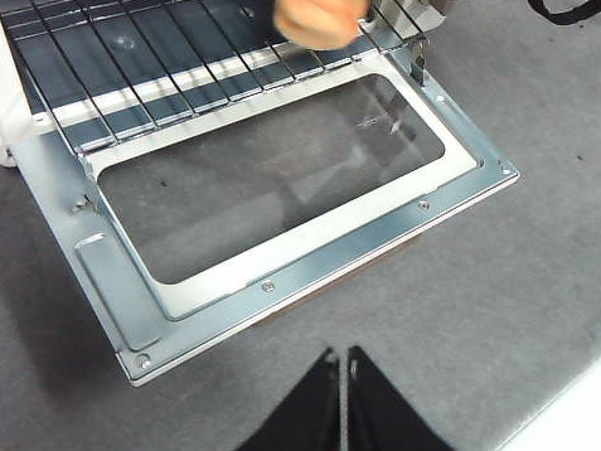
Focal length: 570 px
Q: Estimate the real-world distance between point (156, 129) and point (585, 139).
A: 37.0 centimeters
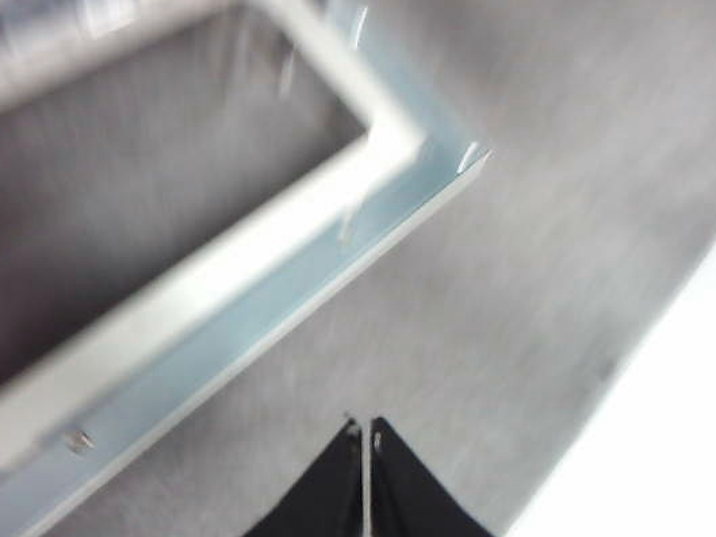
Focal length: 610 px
Q: Estimate the real-world distance between point (659, 33) and point (302, 433).
A: 40.7 centimeters
